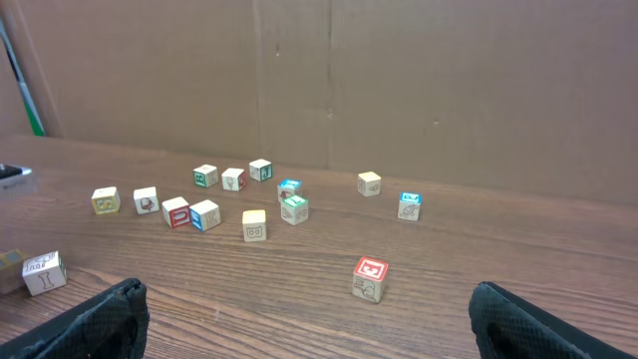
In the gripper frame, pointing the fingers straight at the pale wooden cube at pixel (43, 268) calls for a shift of 29 cm left and 16 cm down.
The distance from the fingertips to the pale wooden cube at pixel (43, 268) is 38 cm.
